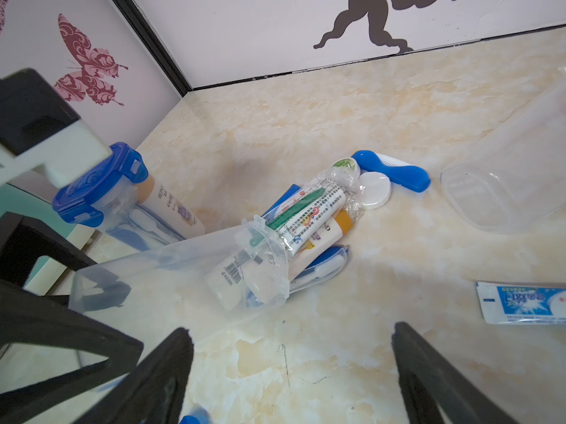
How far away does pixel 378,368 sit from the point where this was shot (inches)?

Its depth is about 7.4 inches.

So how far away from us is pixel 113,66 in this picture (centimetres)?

About 62.6 centimetres from the camera.

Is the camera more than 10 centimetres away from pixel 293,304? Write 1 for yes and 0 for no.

1

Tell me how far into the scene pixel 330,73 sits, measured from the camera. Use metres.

Roughly 0.467 metres from the viewpoint.

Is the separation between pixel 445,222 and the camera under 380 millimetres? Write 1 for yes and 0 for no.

1

